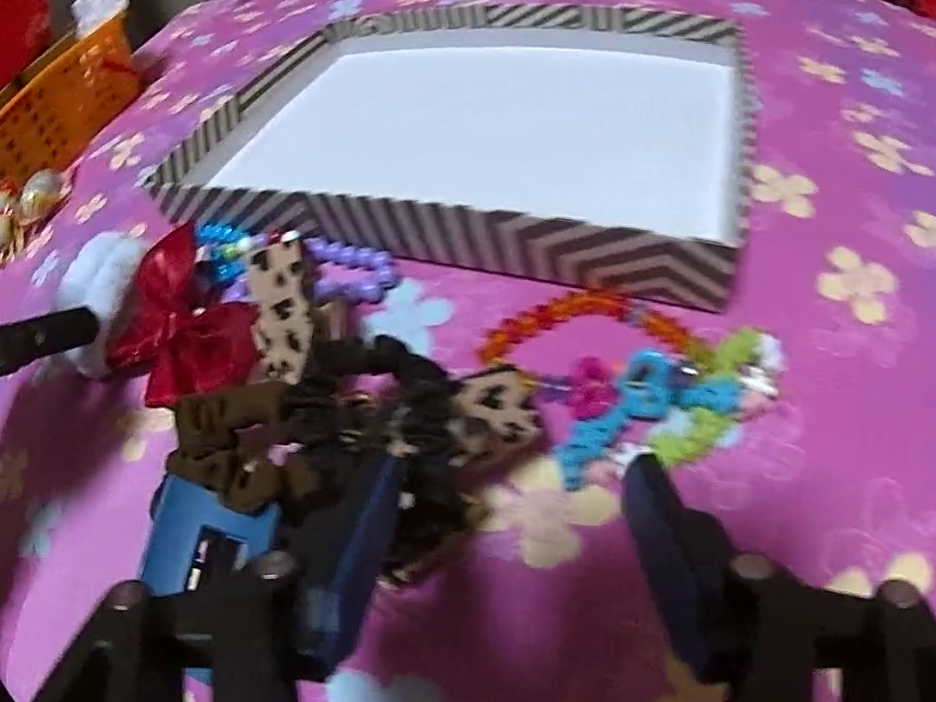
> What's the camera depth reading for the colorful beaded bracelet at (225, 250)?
Approx. 9.3 inches.
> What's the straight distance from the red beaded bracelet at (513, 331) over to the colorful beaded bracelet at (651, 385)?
Approx. 2.2 inches.
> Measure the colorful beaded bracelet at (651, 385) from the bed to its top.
Approx. 0.7 inches.
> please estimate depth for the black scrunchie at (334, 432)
Approx. 5.8 inches.
